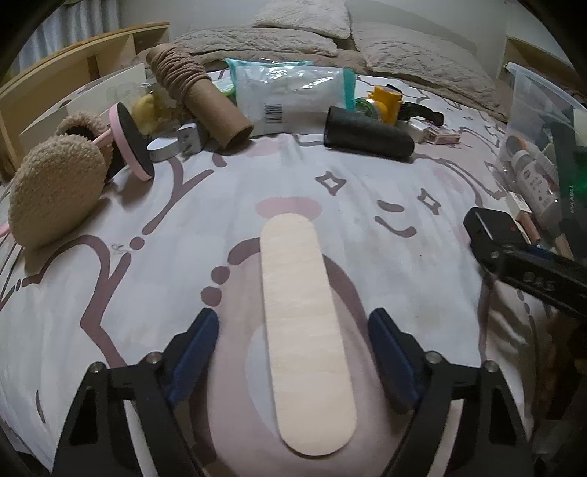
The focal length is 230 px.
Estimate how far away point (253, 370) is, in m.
0.097
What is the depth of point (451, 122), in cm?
36.0
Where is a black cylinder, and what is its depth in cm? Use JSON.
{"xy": [367, 137], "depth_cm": 20.9}
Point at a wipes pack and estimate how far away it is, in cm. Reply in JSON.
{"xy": [289, 95], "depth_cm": 21.8}
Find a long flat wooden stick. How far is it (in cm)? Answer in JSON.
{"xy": [304, 330], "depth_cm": 10.4}
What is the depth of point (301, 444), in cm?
7.3
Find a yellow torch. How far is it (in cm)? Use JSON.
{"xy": [385, 102], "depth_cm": 24.0}
